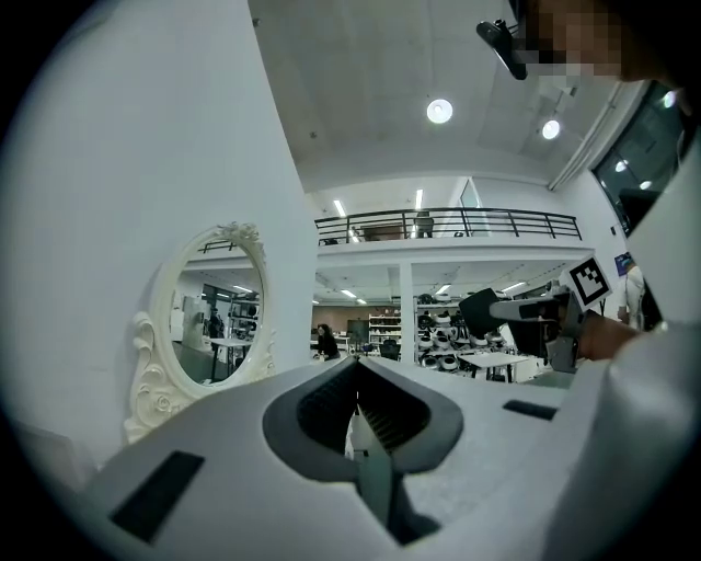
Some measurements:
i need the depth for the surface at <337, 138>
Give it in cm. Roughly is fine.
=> around 337 centimetres
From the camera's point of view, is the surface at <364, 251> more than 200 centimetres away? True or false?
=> true
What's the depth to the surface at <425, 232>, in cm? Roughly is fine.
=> around 346 centimetres
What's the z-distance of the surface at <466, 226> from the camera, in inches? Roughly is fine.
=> around 122 inches
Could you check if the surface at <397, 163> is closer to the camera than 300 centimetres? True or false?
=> false
